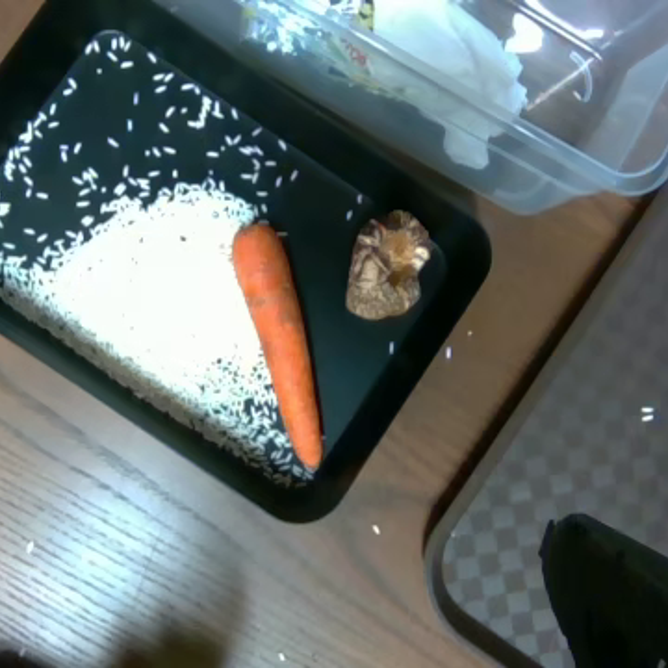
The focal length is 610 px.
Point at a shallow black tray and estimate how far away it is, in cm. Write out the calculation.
Pixel: (368, 373)
Endpoints: (92, 392), (292, 95)
Size in pixels = sqrt((292 - 92)^2 + (392 - 95)^2) = 358 px
Real size ≈ 20.1 cm
Depth = focal length * real size / size in pixels = 610 * 20.1 / 358 = 34.2 cm
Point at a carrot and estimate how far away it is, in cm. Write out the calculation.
Pixel: (256, 253)
Endpoints: (249, 228), (322, 456)
Size in pixels = sqrt((322 - 249)^2 + (456 - 228)^2) = 239 px
Real size ≈ 13.1 cm
Depth = focal length * real size / size in pixels = 610 * 13.1 / 239 = 33.4 cm
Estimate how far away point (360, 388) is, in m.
0.345
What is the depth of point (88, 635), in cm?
34.1
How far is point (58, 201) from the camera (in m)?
0.349
